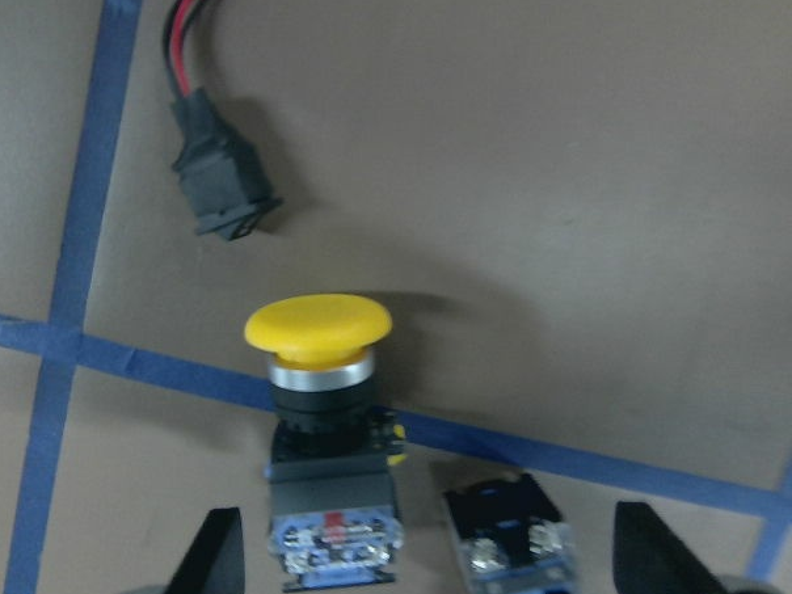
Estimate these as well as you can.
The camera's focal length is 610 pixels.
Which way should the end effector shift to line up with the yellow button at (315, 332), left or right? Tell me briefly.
To reach the yellow button at (315, 332), the hand has to go left.

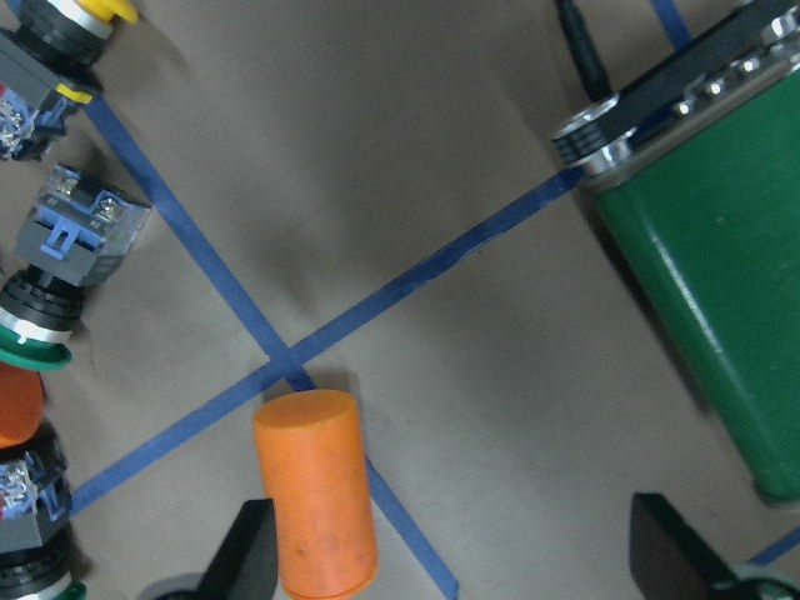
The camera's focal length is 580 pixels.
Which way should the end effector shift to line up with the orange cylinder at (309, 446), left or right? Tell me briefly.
To reach the orange cylinder at (309, 446), the hand has to go left.

